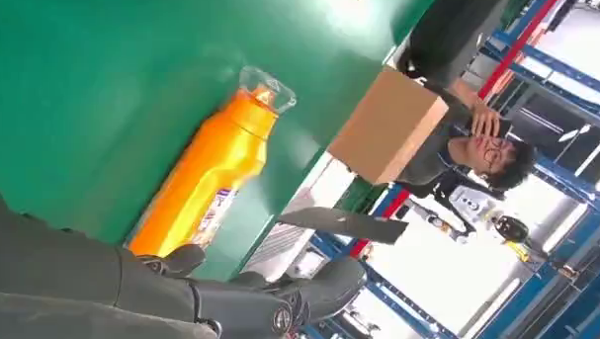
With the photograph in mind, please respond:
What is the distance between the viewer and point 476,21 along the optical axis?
2.824ft

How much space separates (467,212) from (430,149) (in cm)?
223.3

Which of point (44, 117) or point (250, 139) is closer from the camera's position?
point (44, 117)

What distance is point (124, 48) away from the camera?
275mm

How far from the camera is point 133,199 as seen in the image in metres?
0.401

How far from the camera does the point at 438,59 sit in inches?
36.26

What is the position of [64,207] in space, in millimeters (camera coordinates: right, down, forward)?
(-185, 30, 318)

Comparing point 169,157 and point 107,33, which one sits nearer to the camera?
point 107,33

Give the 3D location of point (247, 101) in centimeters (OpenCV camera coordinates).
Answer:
(-5.1, -6.5, 40.5)

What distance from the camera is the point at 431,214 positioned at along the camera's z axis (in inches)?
149.28

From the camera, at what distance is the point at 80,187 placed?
1.053ft

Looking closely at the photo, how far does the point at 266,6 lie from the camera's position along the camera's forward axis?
0.394 metres

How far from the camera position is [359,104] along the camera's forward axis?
880 millimetres

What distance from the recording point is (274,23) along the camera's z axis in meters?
0.426

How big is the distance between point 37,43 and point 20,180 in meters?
0.097

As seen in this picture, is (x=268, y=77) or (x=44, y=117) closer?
(x=44, y=117)

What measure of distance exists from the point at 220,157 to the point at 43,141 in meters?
0.164

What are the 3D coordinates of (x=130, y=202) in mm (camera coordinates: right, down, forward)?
(-164, 32, 399)

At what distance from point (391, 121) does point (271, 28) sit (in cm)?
48.5

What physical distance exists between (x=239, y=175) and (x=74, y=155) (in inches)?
6.30

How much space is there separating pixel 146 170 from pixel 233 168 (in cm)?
8.2
